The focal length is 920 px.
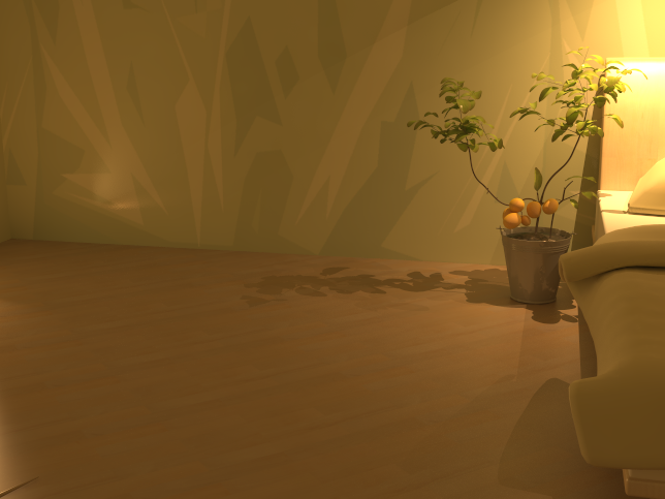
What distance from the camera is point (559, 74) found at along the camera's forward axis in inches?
149

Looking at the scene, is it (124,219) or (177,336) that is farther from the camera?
(124,219)

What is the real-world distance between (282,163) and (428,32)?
0.87 m

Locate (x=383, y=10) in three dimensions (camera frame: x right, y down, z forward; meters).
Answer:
(0.22, -1.02, 3.90)

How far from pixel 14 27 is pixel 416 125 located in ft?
6.93

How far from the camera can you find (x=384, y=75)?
3962mm

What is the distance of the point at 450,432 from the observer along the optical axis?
2391 mm

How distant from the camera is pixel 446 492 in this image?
2088mm

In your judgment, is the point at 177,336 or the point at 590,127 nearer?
the point at 177,336

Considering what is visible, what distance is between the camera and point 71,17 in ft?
13.9

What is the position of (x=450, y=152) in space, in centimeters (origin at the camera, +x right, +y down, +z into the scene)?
(51, -42, 397)

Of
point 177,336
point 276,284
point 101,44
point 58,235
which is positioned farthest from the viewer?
point 58,235

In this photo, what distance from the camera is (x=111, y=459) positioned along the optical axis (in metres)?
2.24

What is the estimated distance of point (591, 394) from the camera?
1.69 metres

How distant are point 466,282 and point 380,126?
79 cm

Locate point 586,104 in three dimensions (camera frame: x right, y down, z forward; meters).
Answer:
(0.92, -0.53, 3.35)

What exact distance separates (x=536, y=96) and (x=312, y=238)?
1172mm

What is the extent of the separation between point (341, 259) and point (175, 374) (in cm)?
149

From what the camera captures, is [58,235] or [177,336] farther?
[58,235]

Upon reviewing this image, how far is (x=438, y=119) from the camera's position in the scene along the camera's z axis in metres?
3.95

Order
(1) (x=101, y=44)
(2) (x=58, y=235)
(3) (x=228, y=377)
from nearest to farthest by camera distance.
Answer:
(3) (x=228, y=377) < (1) (x=101, y=44) < (2) (x=58, y=235)

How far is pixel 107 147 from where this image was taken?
14.3ft

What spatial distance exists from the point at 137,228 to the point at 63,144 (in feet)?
1.80
